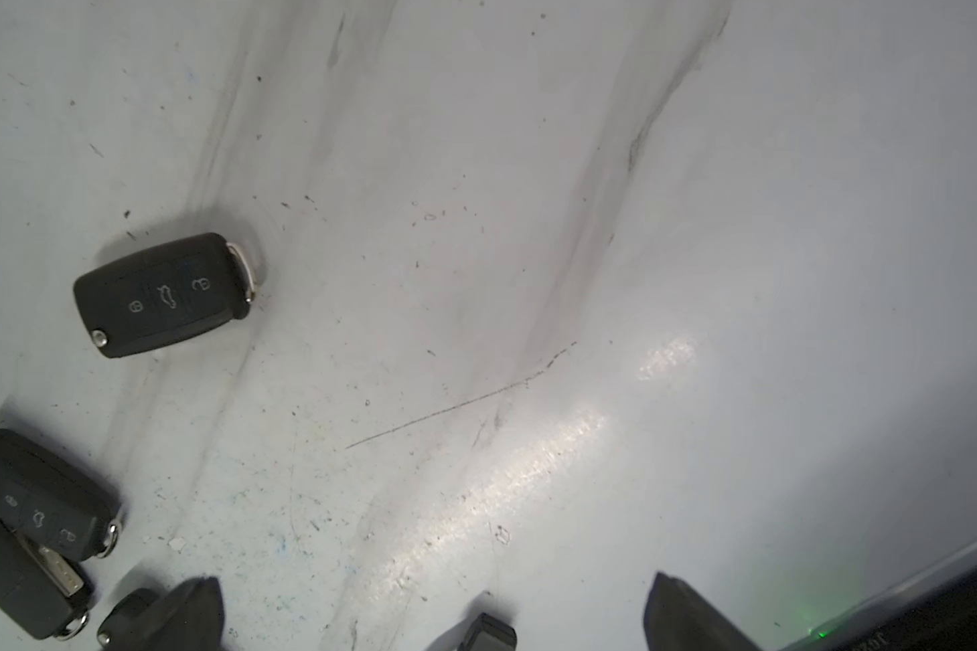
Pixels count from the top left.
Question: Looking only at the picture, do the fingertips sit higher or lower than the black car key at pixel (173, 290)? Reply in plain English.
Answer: The fingertips are lower in the picture.

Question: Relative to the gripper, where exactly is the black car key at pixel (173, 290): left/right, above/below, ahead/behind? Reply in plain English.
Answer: 9.8 cm to the left, 3.2 cm up and 9.0 cm forward, gripper frame.

